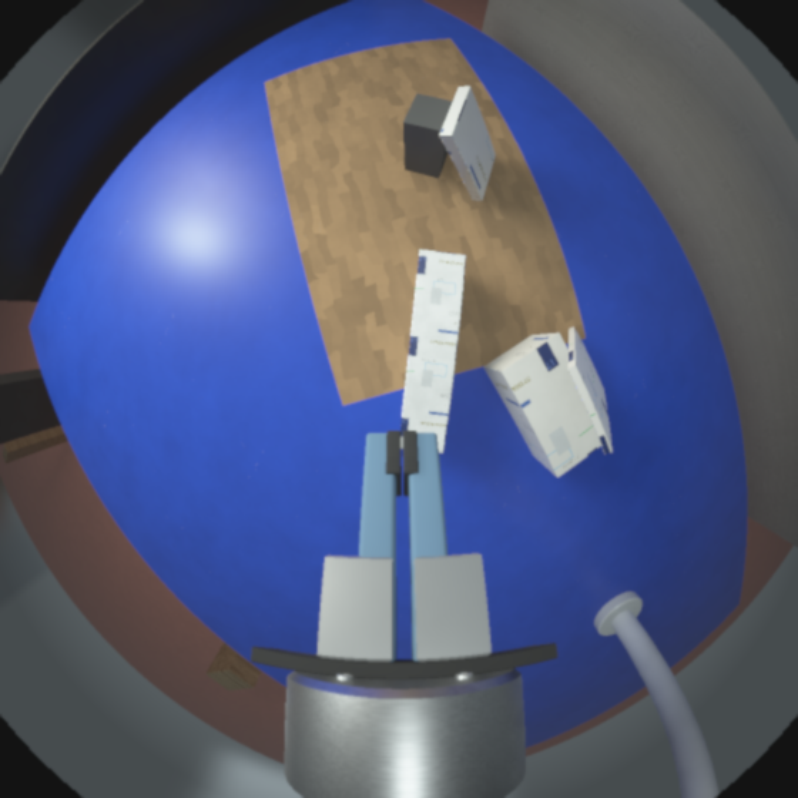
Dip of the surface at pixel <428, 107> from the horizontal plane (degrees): 0
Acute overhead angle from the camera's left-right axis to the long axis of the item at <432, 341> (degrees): 84
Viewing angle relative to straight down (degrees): 9
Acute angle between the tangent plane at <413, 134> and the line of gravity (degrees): 0
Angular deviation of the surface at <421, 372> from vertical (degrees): 90
